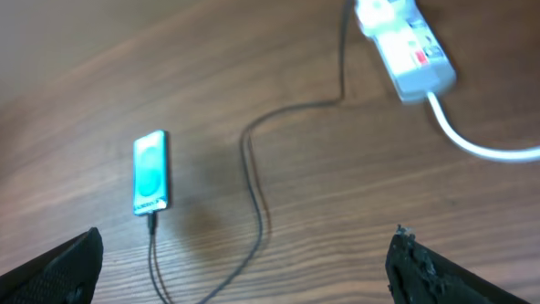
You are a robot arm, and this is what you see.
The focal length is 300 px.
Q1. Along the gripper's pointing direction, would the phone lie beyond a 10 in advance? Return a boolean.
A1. True

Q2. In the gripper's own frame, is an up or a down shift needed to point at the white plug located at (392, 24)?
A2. Up.

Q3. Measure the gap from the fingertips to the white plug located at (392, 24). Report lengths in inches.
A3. 16.1 in.

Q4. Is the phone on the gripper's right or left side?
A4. Left.

